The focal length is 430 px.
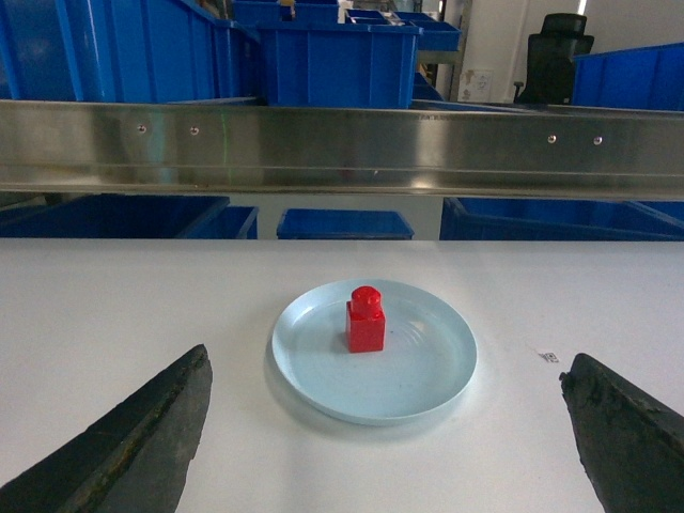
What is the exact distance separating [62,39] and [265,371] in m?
0.39

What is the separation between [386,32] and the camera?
2.896ft

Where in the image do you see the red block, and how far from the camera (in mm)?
(366,320), 373 mm

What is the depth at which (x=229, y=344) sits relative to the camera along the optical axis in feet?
1.30

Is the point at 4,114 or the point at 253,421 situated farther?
the point at 4,114

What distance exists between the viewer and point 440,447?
315 millimetres

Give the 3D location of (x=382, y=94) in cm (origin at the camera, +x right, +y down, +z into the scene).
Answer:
(6.9, -38.1, 95.3)

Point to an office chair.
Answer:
[555, 55]

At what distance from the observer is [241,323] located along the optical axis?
1.392ft

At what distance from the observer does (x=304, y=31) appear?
889 mm

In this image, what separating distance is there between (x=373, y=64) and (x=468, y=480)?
86.0 centimetres

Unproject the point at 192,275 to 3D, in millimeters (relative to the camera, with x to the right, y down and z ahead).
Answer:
(-184, 12, 496)

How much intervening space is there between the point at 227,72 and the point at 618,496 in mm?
966

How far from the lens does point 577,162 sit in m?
0.52

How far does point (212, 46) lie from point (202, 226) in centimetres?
36.9

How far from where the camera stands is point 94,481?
0.06 meters

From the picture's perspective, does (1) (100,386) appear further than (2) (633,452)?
Yes

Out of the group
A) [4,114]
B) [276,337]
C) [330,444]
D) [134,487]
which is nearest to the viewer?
[134,487]

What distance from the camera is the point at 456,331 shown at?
0.41 metres
